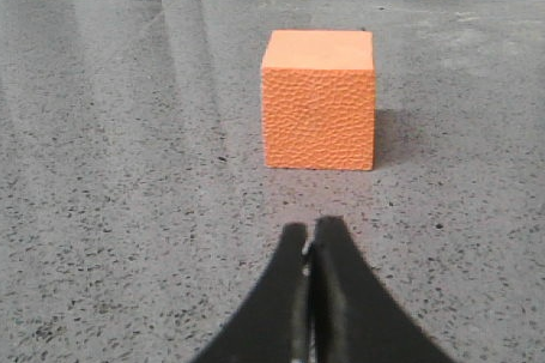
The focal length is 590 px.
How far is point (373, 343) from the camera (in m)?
0.072
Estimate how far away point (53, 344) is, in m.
0.212
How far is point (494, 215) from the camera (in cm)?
28.2
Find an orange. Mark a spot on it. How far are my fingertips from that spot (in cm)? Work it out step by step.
Where the fingertips would meet: pixel (326, 265), depth ≈ 11.7 cm
Orange: pixel (318, 116), depth ≈ 30.7 cm
Forward = object depth - fingertip depth = 30.7 - 11.7 = 19.0 cm
Right of the fingertips ≈ 0.1 cm
Down from the fingertips ≈ -2.5 cm
Straight-line distance = √(forward² + right² + down²) = √(19.0² + 0.1² + (-2.5)²) = 19.2 cm
